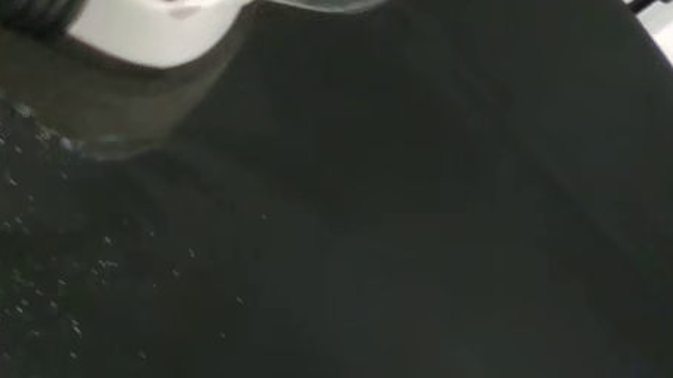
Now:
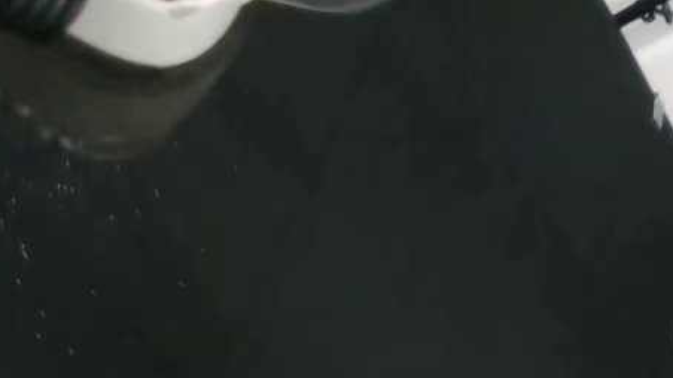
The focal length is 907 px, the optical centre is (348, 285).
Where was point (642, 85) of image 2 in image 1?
[665, 67]
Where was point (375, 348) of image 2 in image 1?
[418, 371]
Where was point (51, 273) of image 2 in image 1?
[102, 343]
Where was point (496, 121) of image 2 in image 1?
[516, 130]
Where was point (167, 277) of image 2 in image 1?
[209, 331]
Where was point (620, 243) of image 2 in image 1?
[658, 231]
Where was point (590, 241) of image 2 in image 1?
[626, 234]
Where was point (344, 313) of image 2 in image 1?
[383, 341]
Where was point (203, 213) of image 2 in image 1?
[237, 266]
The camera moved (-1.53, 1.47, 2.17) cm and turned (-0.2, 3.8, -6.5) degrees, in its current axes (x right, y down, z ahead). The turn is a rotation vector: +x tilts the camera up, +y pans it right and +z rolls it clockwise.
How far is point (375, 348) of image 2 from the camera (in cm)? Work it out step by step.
Same point in image 1: (418, 371)
Lens distortion: small
Without the rotation = (418, 371) rotated by (0.2, -3.8, 6.5) degrees = (348, 372)
Disparity in x = 348 - 375 = -27 px
Pixels from centre = 348 - 348 = 0 px
Depth = (focal length * move right - pixels from centre * move ahead) / disparity = (907 * (-1.53) - 0 * 2.17) / (-27) = (-1387.71 - 0) / (-27) = -1387.71 / (-27) = 51.4 cm
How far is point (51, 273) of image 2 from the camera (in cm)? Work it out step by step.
Same point in image 1: (102, 343)
Lens distortion: small
Without the rotation = (102, 343) rotated by (0.2, -3.8, 6.5) degrees = (31, 309)
Disparity in y = 309 - 273 = 36 px
Pixels from centre = 309 - 285 = 24 px
Depth = (focal length * move down - pixels from centre * move ahead) / disparity = (907 * 1.47 - 24 * 2.17) / 36 = (1333.29 - 52.08) / 36 = 1281.21 / 36 = 35.6 cm
